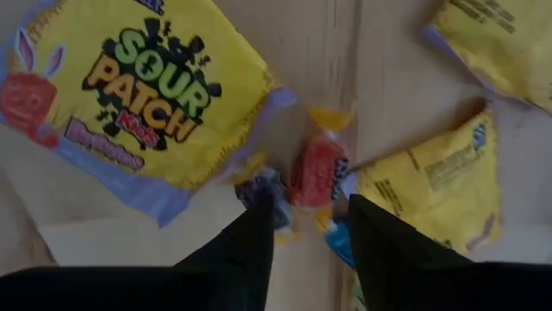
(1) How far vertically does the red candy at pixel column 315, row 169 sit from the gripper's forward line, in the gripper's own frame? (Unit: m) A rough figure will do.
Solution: up 0.01 m
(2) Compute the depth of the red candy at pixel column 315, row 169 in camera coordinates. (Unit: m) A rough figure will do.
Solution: 0.11 m
